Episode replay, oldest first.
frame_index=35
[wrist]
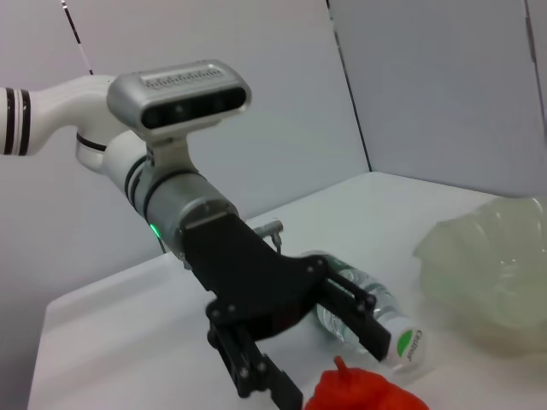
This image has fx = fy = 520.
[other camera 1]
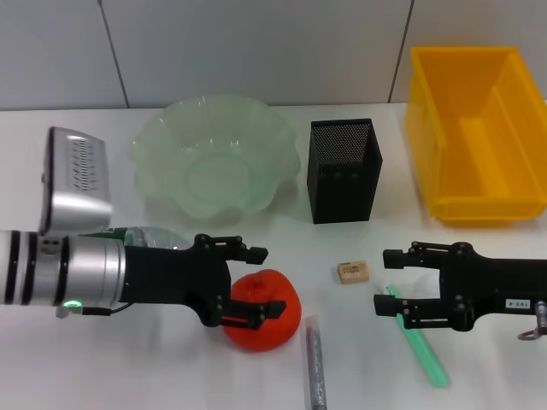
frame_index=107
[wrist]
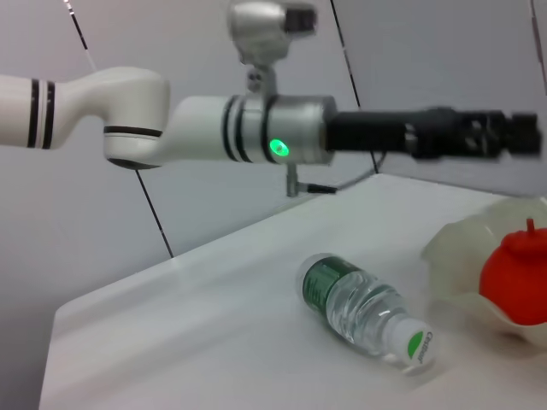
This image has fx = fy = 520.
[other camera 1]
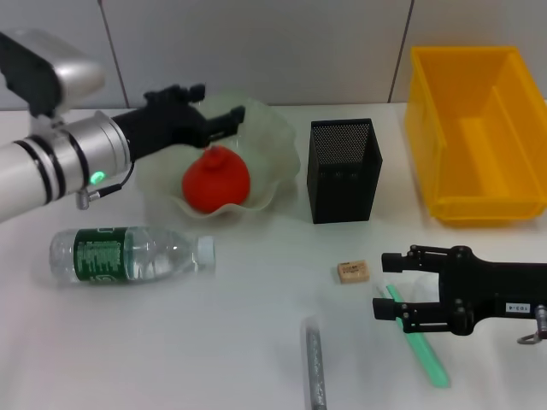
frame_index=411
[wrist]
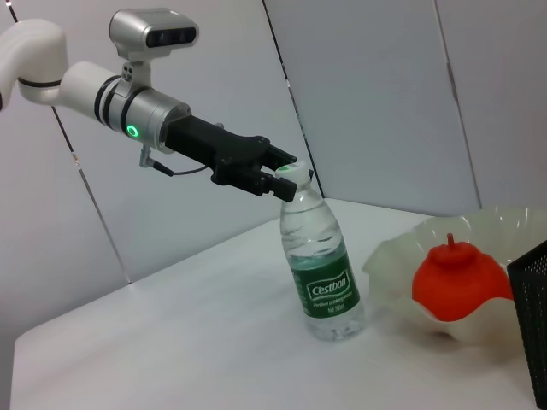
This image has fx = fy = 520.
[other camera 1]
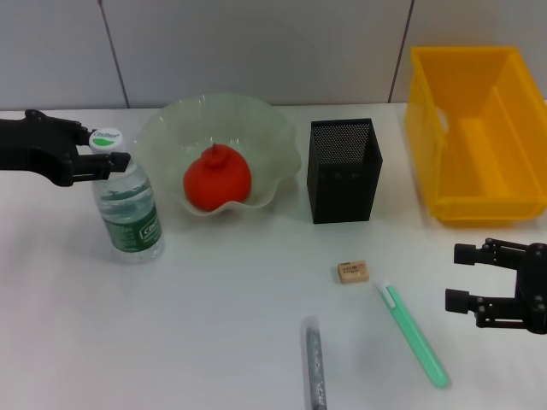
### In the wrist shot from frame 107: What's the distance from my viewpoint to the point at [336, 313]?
45 centimeters

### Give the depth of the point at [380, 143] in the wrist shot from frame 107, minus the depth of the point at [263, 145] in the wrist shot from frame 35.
-48 centimeters

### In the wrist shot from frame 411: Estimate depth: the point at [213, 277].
81 centimeters

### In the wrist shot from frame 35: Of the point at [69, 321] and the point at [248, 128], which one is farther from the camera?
The point at [248, 128]

